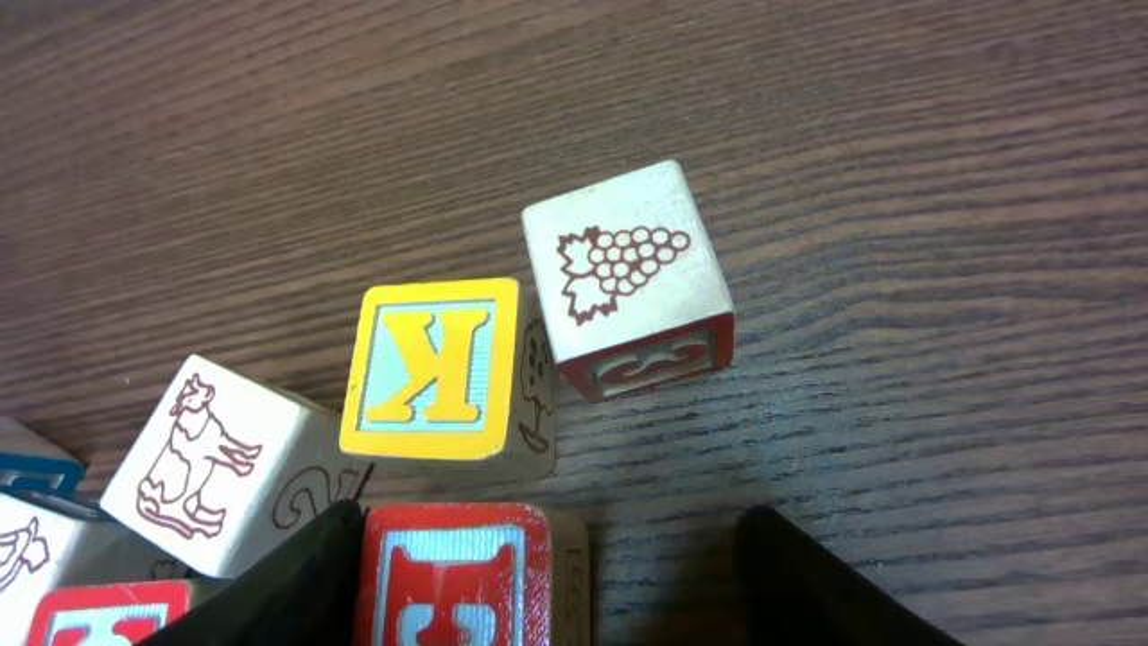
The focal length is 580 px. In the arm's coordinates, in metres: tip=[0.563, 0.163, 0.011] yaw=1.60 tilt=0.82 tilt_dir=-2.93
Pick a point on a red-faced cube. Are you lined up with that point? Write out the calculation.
Red-faced cube: at (635, 298)
Going straight down, the gripper lands at: (567, 534)
Offset right in the picture ≈ 0.014 m
Offset up in the picture ≈ 0.036 m
Picture right, in the arm's axes = (cos(yaw), sin(yaw)) = (cos(1.60), sin(1.60)) = (-0.029, 1.000)
Picture up, in the arm's axes = (-sin(yaw), cos(yaw)) = (-1.000, -0.029)
Move = offset right * picture right + offset up * picture up = 0.014 * (-0.029, 1.000) + 0.036 * (-1.000, -0.029) = (-0.036, 0.013) m
Goal = tip + move = (0.563, 0.163) + (-0.036, 0.013) = (0.527, 0.176) m
Length of the move = sqrt((-0.036)^2 + 0.013^2) = 0.038 m
Lined up (within 0.02 m)? 0.038 >= 0.02, so no
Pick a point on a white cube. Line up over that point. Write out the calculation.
White cube: at (237, 469)
Going straight down, the gripper lands at: (567, 534)
Offset right in the picture ≈ -0.055 m
Offset up in the picture ≈ 0.010 m
Picture right, in the arm's axes = (cos(yaw), sin(yaw)) = (cos(1.60), sin(1.60)) = (-0.029, 1.000)
Picture up, in the arm's axes = (-sin(yaw), cos(yaw)) = (-1.000, -0.029)
Move = offset right * picture right + offset up * picture up = -0.055 * (-0.029, 1.000) + 0.010 * (-1.000, -0.029) = (-0.008, -0.055) m
Goal = tip + move = (0.563, 0.163) + (-0.008, -0.055) = (0.555, 0.108) m
Length of the move = sqrt((-0.008)^2 + (-0.055)^2) = 0.056 m
Lined up before the move (within 0.02 m)? 0.056 >= 0.02, so no
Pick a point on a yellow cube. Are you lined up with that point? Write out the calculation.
Yellow cube: at (452, 383)
Going straight down, the gripper lands at: (567, 534)
Offset right in the picture ≈ -0.016 m
Offset up in the picture ≈ 0.022 m
Picture right, in the arm's axes = (cos(yaw), sin(yaw)) = (cos(1.60), sin(1.60)) = (-0.029, 1.000)
Picture up, in the arm's axes = (-sin(yaw), cos(yaw)) = (-1.000, -0.029)
Move = offset right * picture right + offset up * picture up = -0.016 * (-0.029, 1.000) + 0.022 * (-1.000, -0.029) = (-0.022, -0.017) m
Goal = tip + move = (0.563, 0.163) + (-0.022, -0.017) = (0.541, 0.146) m
Length of the move = sqrt((-0.022)^2 + (-0.017)^2) = 0.028 m
Lined up (within 0.02 m)? 0.028 >= 0.02, so no
